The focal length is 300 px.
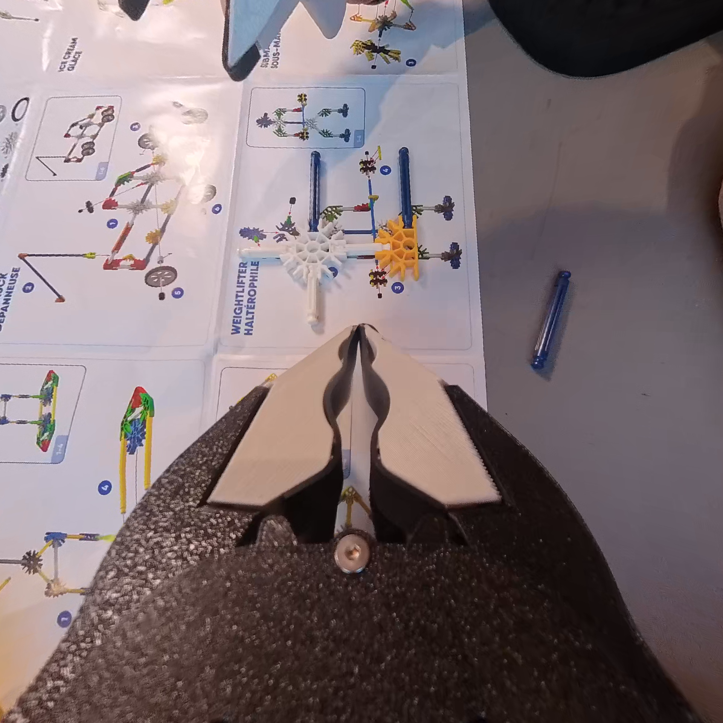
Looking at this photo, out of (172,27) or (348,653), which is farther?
(172,27)

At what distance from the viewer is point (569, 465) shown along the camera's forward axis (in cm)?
14.7

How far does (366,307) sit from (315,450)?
0.107 metres

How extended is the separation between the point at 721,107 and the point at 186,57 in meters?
0.342

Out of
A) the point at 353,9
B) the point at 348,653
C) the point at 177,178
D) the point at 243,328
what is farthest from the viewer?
the point at 353,9

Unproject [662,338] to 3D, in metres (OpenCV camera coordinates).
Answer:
(0.156, -0.012, 0.157)

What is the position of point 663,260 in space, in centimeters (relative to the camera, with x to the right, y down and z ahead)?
(16.5, -5.5, 16.6)

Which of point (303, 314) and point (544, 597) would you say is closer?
point (544, 597)

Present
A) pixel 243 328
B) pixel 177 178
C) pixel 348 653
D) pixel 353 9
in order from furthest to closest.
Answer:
pixel 353 9 > pixel 177 178 > pixel 243 328 > pixel 348 653

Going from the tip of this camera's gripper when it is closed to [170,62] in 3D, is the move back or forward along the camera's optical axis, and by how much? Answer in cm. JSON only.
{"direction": "forward", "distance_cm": 5.4}

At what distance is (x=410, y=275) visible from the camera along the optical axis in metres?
0.171

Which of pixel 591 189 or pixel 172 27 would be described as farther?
pixel 172 27

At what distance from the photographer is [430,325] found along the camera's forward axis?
0.539 ft

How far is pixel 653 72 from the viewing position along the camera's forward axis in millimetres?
190

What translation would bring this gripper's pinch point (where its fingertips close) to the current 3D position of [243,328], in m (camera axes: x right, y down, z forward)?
(-0.065, -0.004, 0.016)

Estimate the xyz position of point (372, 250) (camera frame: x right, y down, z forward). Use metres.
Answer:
(0.006, -0.062, 0.170)

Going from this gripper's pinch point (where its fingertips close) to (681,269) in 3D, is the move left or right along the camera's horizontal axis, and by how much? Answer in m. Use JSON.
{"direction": "right", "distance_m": 0.173}

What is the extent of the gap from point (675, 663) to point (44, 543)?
0.290 metres

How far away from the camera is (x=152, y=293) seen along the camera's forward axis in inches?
6.84

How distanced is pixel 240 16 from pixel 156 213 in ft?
0.381

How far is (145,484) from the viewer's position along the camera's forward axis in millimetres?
152

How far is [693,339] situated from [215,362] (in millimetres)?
250

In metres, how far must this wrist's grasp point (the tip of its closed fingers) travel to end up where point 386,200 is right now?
0.088

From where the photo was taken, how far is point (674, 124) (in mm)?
182

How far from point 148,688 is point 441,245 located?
188 millimetres

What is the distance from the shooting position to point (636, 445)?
14.7cm

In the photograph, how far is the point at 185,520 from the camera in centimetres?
6.0
